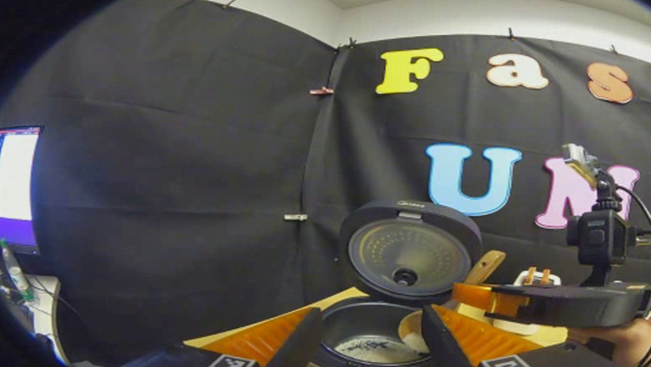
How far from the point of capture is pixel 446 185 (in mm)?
925

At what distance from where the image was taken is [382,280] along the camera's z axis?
1.610 feet

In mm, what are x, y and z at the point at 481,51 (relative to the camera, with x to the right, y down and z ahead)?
(607, -653, 834)

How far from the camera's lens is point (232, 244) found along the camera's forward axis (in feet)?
3.628

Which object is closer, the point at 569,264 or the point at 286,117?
the point at 569,264

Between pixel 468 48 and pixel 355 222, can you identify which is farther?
pixel 468 48

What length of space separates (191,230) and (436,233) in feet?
3.091

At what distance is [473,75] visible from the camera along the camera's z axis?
0.866m

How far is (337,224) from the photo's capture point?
1.276 meters

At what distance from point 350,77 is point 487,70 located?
2.256ft

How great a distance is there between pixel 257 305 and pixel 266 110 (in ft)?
3.513

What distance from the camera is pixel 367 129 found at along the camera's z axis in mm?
1190

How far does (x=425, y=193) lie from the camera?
3.237 ft

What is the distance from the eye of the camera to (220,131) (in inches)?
40.28

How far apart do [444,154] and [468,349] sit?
3.178ft

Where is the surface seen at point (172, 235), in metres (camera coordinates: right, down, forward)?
(-0.614, 0.208, 0.905)

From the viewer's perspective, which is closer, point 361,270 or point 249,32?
point 361,270
